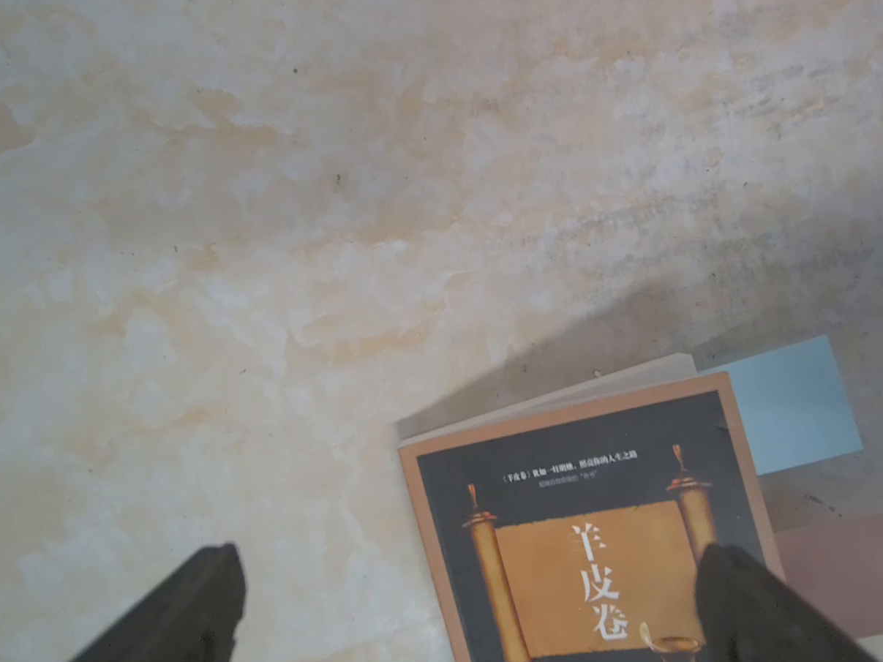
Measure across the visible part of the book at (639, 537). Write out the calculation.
Physical size ≈ 13.6 cm
Opposite edges: (437, 593), (764, 504)
Size in pixels = √((764 - 437)² + (593 - 504)²) = 339 px
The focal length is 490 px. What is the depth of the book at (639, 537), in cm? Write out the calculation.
Depth = focal length × physical size / size in pixels = 490 × 13.6 / 339 = 19.7 cm
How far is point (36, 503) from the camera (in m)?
0.235
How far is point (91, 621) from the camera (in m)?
0.233
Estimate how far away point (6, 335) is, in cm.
23.8
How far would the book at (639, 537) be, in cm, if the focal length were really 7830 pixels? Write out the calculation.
Depth = focal length × physical size / size in pixels = 7830 × 13.6 / 339 = 314.1 cm
